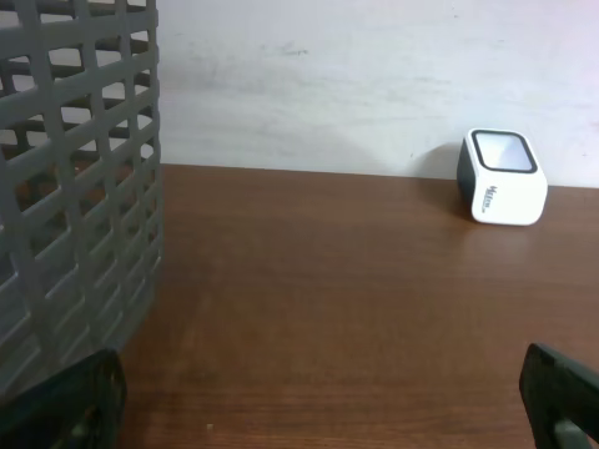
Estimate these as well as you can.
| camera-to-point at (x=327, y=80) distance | 572 mm |
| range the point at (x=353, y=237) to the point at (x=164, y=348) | 239 mm |
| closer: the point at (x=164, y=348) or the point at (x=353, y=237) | the point at (x=164, y=348) |
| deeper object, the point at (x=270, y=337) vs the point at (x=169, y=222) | the point at (x=169, y=222) |
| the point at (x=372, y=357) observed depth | 318 mm |
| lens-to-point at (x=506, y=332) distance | 342 mm |
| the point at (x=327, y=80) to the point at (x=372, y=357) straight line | 401 mm |
